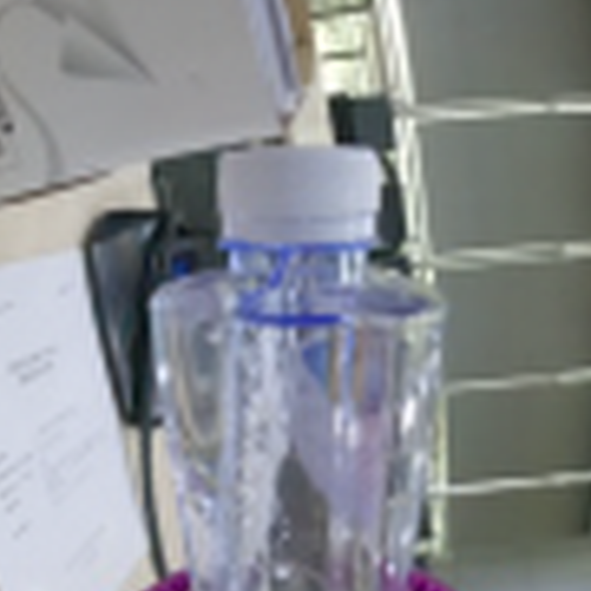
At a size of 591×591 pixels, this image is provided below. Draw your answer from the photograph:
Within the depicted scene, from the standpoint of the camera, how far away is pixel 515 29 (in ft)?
14.26

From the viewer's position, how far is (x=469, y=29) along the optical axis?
14.499 feet

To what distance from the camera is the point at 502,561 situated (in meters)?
4.05

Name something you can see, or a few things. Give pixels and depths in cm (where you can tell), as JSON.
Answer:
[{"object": "striped floor", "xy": [489, 108], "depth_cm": 463.2}, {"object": "clear plastic water bottle", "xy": [292, 436]}]

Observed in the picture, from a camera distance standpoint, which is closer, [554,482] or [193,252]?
[193,252]

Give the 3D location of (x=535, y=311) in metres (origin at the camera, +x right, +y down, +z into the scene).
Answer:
(2.337, 0.127, 5.271)

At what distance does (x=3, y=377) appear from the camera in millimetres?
354

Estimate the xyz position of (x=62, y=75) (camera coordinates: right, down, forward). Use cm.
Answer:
(-12.6, -12.2, 27.7)

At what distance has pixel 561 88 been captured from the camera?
14.649 feet

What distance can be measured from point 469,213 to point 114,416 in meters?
4.93

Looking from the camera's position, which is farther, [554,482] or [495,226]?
[554,482]

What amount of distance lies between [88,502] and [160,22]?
0.36 m

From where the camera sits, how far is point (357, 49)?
460.7 centimetres

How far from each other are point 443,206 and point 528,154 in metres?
0.93

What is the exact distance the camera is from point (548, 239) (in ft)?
16.39

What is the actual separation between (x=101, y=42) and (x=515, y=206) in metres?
5.17

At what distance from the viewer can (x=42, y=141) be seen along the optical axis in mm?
305

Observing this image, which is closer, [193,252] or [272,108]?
[272,108]
